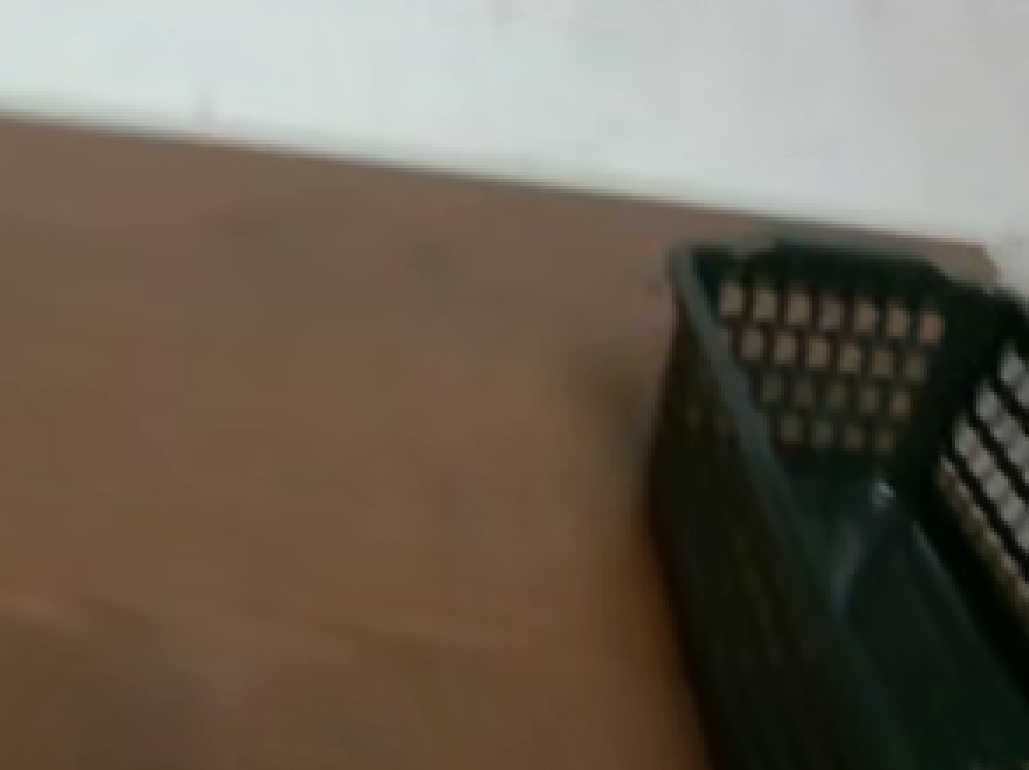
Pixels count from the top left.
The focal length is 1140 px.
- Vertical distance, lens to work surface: 24.1cm
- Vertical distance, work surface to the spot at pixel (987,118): 6.9cm
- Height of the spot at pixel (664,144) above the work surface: 2.9cm
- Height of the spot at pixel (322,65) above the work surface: 4.5cm
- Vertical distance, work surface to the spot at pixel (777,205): 0.0cm
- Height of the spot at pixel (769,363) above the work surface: 4.8cm
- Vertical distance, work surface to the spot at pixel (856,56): 9.0cm
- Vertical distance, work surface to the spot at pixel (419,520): 0.0cm
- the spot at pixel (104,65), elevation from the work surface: 3.0cm
